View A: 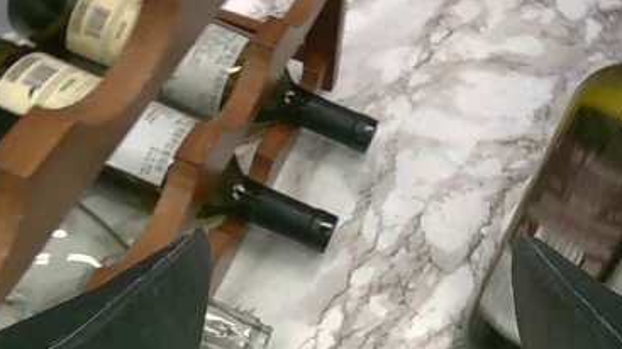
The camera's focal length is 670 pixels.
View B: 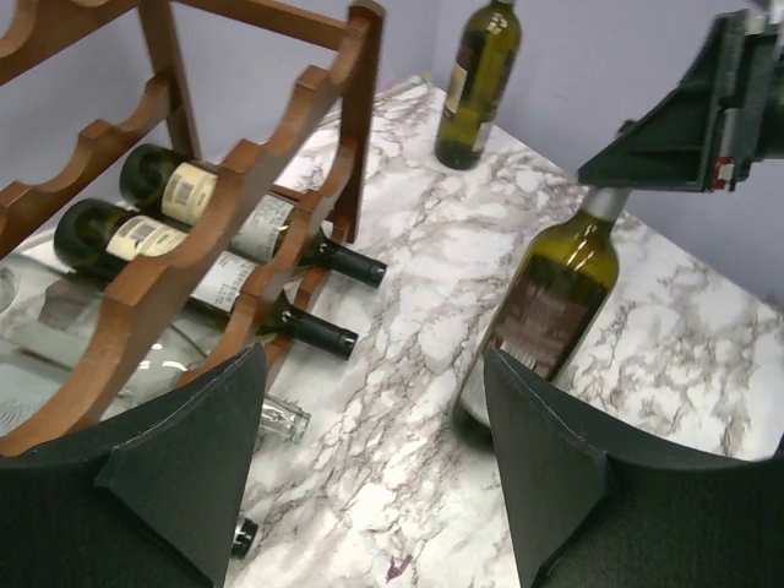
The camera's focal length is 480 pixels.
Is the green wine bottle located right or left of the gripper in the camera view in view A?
Left.
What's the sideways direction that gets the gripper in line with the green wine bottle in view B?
Left.
